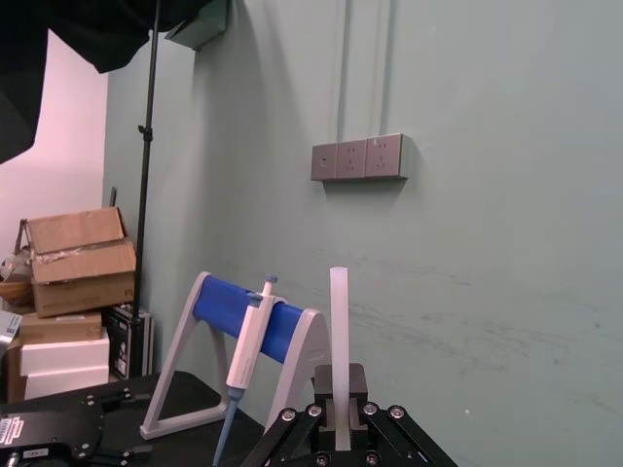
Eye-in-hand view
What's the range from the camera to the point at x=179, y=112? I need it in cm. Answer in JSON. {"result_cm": 160.4}
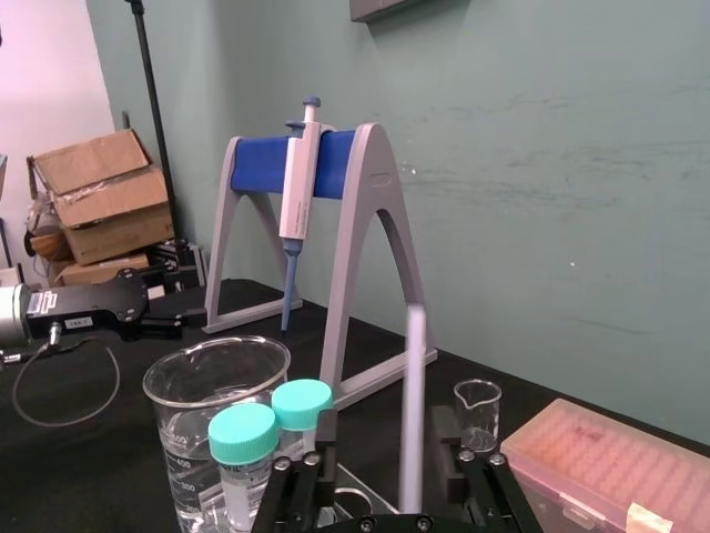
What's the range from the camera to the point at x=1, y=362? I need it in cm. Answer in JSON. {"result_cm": 40.2}
